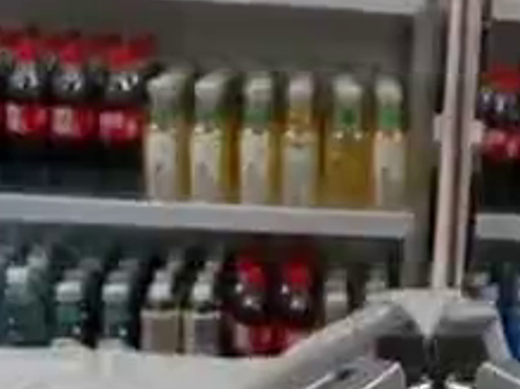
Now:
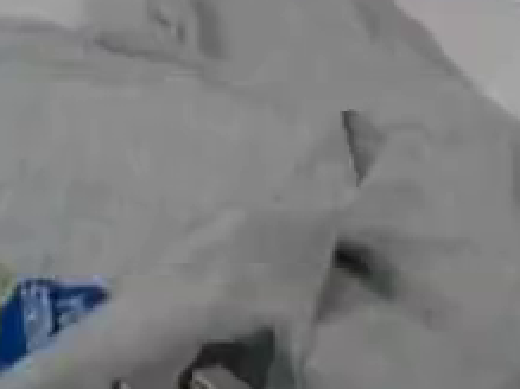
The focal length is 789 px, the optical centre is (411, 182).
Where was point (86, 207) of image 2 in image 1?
out of view
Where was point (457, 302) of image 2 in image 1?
out of view
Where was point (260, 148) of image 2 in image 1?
out of view
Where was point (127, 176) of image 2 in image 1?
out of view
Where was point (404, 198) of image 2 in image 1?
out of view
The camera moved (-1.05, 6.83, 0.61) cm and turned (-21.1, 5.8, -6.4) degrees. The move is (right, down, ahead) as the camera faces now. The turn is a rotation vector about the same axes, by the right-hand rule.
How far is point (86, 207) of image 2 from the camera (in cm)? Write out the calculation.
Same point in image 1: out of view, so can't triangulate
Estimated depth ≈ 26.8 cm
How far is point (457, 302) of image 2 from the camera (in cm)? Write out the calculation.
Same point in image 1: out of view, so can't triangulate
Estimated depth ≈ 26.5 cm
